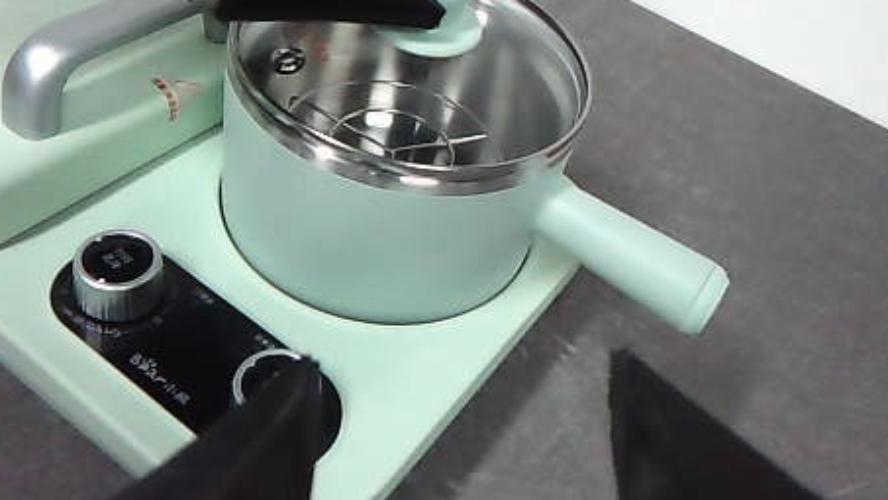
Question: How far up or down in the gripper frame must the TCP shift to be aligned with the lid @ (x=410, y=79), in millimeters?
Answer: down 41

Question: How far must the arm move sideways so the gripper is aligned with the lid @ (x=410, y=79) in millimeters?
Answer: left 26

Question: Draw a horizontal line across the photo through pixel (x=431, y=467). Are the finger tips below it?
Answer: no

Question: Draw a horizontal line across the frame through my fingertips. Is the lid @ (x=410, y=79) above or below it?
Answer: above

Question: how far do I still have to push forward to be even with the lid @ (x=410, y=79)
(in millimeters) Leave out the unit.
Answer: 310

